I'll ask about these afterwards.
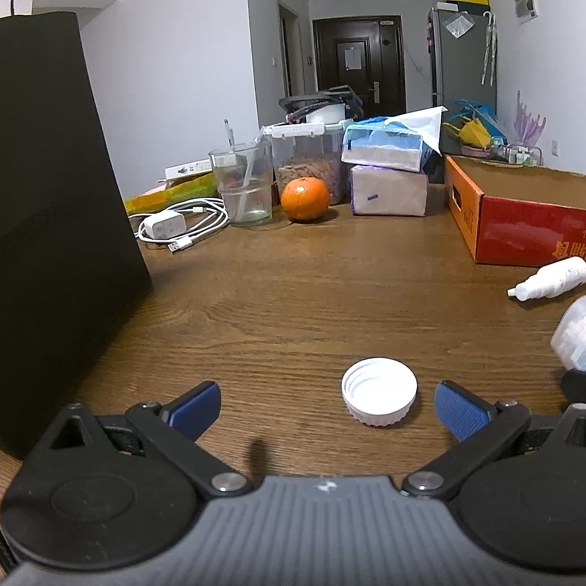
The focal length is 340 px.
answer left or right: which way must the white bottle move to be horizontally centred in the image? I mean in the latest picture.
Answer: left
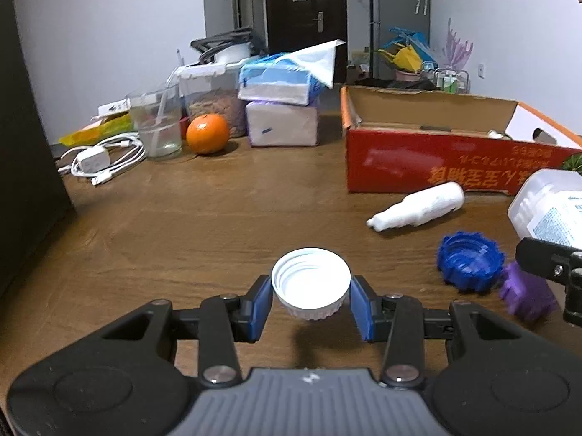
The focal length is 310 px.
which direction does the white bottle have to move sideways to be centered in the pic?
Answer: left
